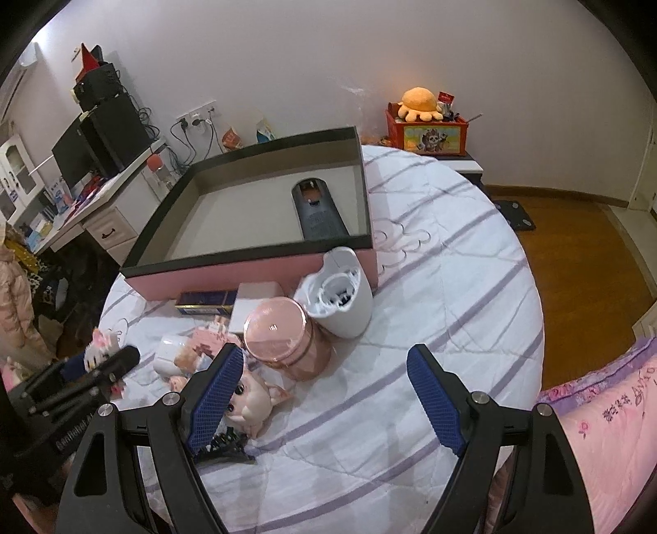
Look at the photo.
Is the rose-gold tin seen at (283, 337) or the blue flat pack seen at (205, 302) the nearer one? The rose-gold tin is closer.
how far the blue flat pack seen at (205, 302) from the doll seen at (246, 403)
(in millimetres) Estimated: 120 millimetres.
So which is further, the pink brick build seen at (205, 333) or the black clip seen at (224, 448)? Farther: the pink brick build
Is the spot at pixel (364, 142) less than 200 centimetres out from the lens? Yep.
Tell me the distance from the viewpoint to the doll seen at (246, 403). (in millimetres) It's roughly 147 millimetres from the lens.
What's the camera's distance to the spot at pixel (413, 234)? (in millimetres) The camera is 240 millimetres from the spot at pixel (413, 234).
